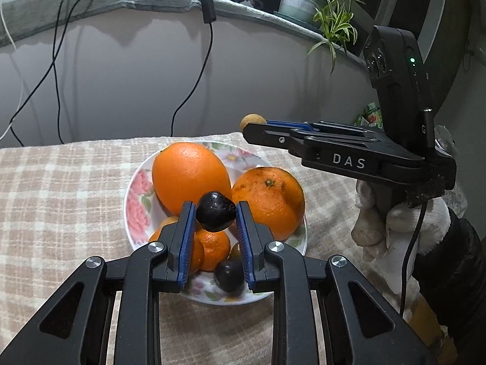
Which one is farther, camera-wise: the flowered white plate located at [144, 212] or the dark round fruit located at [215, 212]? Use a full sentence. Of the flowered white plate located at [144, 212] and the dark round fruit located at [215, 212], the one farther from the camera is the flowered white plate.
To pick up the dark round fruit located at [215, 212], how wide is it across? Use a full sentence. The breadth of the dark round fruit located at [215, 212] is about 2.4 centimetres.
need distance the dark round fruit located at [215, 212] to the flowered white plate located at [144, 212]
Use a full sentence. The 3D distance between the dark round fruit located at [215, 212] and the flowered white plate located at [144, 212] comes to 8.3 centimetres.
